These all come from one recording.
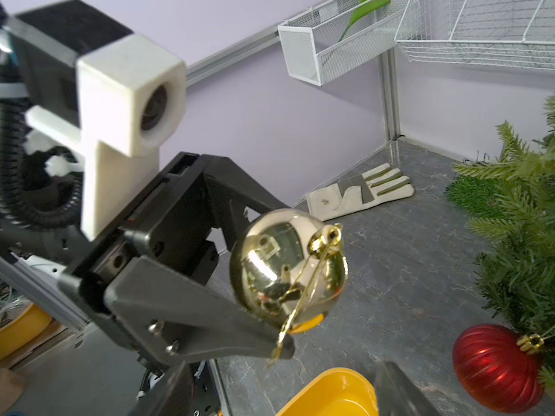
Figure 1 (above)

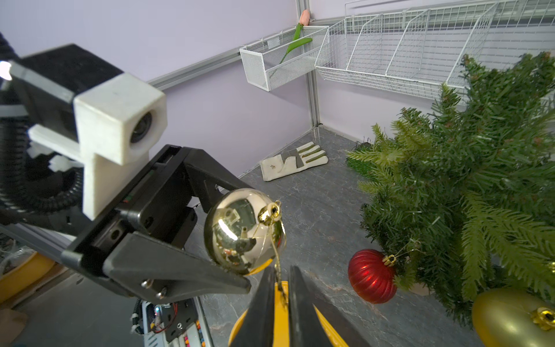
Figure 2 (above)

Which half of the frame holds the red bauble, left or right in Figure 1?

right

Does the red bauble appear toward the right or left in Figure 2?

right

